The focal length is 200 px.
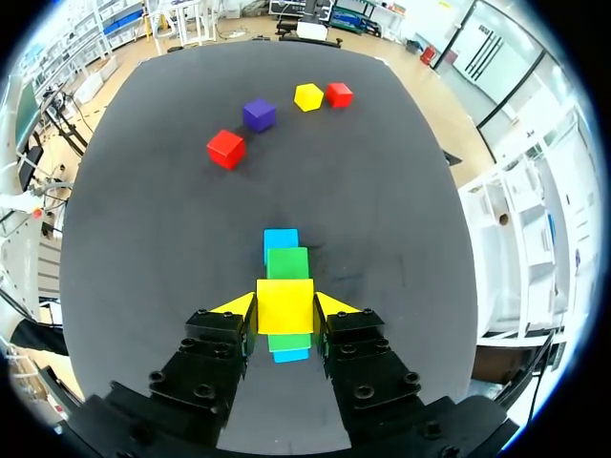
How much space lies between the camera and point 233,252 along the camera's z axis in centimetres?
19.5

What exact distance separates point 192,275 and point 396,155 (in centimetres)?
31.7

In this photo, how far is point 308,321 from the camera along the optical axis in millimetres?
112

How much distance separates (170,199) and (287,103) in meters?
0.22

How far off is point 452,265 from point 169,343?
15.05 inches

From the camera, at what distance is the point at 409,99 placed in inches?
13.28

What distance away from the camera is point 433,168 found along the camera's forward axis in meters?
0.28

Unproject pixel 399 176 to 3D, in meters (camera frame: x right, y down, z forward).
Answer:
(0.153, -0.065, 0.255)

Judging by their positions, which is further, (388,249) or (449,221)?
(449,221)

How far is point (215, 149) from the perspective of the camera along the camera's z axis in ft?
0.64

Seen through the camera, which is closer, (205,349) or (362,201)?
(205,349)

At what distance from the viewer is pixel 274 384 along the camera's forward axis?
158mm

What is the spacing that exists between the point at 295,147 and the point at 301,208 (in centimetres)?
8.4

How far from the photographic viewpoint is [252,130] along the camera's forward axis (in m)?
0.24

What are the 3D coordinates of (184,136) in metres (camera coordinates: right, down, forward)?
(-0.146, -0.116, 0.229)

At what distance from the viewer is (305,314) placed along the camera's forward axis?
0.370 ft

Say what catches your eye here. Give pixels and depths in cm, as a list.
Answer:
- yellow cube (284, 305): 11.4 cm
- blue cube (281, 240): 17.6 cm
- green cube (287, 262): 14.2 cm

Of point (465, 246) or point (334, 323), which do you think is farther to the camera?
point (465, 246)
